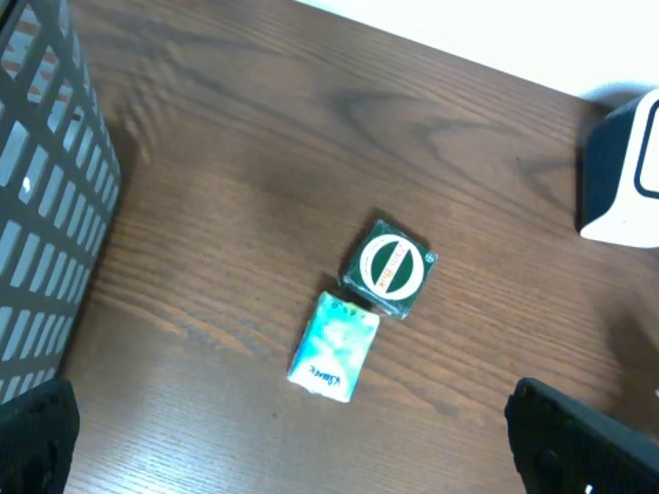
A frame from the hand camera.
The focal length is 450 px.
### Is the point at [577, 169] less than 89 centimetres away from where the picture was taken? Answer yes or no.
Yes.

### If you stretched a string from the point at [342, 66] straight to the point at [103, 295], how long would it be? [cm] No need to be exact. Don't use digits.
Thirty-one centimetres.

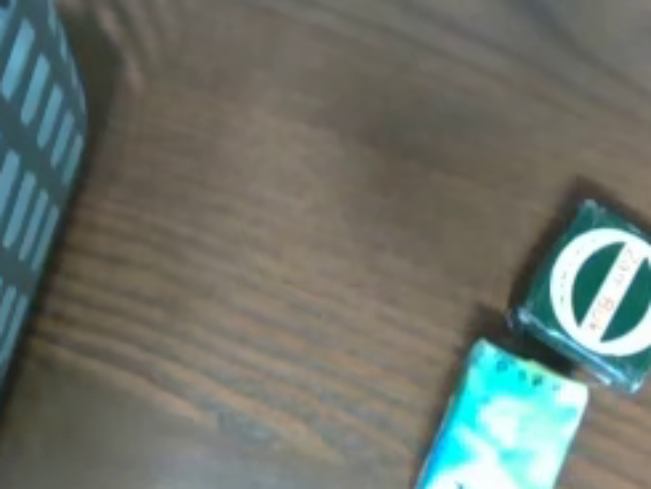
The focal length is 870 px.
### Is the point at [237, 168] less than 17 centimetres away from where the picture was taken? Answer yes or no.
No.

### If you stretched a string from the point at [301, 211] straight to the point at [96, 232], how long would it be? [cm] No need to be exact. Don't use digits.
Nine centimetres.

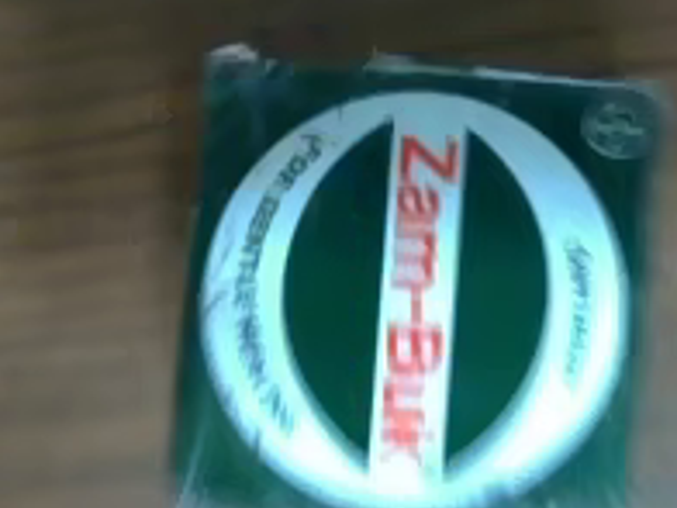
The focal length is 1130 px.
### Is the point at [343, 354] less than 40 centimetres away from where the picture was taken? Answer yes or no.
Yes.

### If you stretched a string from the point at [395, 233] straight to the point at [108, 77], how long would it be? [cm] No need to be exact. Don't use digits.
Six centimetres.

